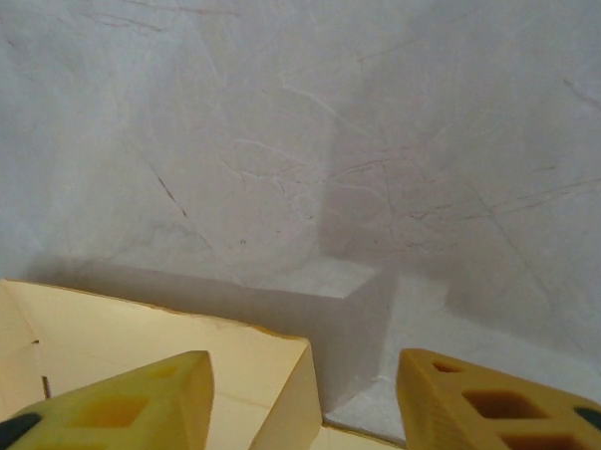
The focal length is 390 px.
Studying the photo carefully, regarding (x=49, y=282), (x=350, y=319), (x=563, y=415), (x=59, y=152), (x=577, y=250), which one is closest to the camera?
(x=563, y=415)

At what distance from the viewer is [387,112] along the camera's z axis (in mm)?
104

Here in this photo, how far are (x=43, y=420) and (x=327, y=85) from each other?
0.097 metres

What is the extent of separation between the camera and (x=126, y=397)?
71mm

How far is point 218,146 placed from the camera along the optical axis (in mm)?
126

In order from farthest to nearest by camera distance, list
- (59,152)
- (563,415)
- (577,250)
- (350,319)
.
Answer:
1. (59,152)
2. (350,319)
3. (577,250)
4. (563,415)

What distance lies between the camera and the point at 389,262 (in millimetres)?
112

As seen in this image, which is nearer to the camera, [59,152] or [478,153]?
[478,153]

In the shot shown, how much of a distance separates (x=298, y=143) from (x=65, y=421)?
0.280 feet

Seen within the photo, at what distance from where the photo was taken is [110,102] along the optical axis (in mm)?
140

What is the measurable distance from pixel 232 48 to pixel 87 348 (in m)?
0.140

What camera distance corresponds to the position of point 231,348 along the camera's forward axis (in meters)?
0.132

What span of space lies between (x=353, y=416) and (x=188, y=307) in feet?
0.228

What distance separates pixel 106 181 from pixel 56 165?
28mm

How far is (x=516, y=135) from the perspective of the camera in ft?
0.305

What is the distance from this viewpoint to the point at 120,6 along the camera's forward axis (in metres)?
0.130

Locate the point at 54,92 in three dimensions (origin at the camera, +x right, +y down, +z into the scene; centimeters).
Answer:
(-9.6, -5.2, 15.0)

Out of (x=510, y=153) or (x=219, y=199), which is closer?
(x=510, y=153)

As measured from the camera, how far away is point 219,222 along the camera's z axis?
0.132 meters

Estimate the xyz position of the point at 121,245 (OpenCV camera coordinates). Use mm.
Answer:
(-71, 8, 153)

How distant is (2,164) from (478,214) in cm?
19.4

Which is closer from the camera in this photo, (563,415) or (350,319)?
(563,415)

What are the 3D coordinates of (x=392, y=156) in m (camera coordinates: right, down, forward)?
(0.025, -0.018, 0.105)
